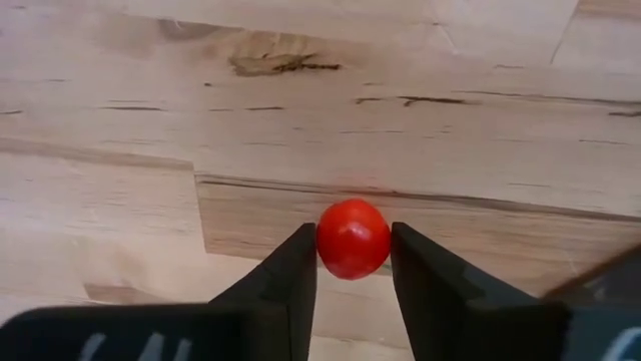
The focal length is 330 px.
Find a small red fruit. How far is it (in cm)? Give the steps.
Location: (353, 238)
Endpoints: (335, 204), (370, 273)
Size in the image = √((370 - 335)² + (273 - 204)²) = 77 px
True size ≈ 2.5 cm
Depth = focal length · true size / size in the image = 330 · 2.5 / 77 = 10.7 cm
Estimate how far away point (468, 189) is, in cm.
10.6
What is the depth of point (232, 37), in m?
0.084
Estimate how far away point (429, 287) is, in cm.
7.2
